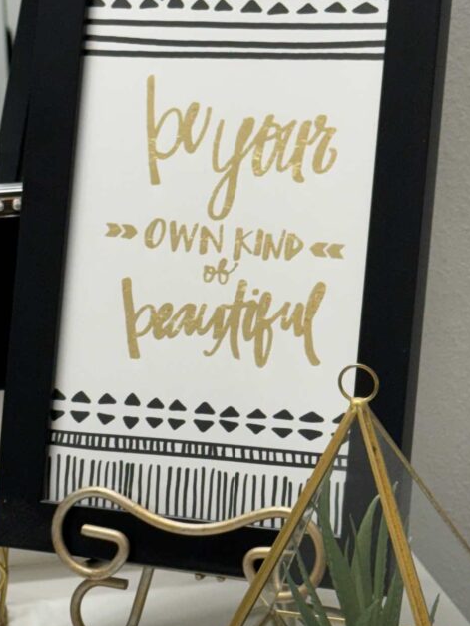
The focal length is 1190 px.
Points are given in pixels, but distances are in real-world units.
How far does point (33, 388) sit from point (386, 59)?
0.24m

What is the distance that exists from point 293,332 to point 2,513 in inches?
7.0

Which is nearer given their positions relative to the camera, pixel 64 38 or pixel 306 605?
pixel 306 605

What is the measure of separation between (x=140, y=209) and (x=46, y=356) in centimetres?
9

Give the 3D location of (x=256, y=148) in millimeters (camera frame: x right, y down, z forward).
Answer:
(11, -82, 594)

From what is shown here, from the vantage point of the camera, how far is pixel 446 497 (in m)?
0.84

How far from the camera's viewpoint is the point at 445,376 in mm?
829

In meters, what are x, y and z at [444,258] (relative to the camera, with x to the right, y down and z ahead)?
(0.14, -0.04, 0.81)

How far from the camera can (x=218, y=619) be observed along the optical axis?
0.64 metres

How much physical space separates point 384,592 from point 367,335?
0.47 feet

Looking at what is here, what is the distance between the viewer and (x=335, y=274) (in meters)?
0.58

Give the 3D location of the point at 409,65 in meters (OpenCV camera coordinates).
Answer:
(0.08, -0.12, 0.57)

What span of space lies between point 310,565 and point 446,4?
28 cm

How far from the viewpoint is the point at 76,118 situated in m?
0.61

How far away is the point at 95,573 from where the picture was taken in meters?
0.59

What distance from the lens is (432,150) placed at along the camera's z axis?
0.58 m

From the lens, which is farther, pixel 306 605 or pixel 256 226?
pixel 256 226

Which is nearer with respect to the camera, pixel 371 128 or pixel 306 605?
pixel 306 605

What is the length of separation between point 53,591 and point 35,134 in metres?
0.27

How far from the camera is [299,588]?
498 millimetres

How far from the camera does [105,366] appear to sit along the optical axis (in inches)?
23.9
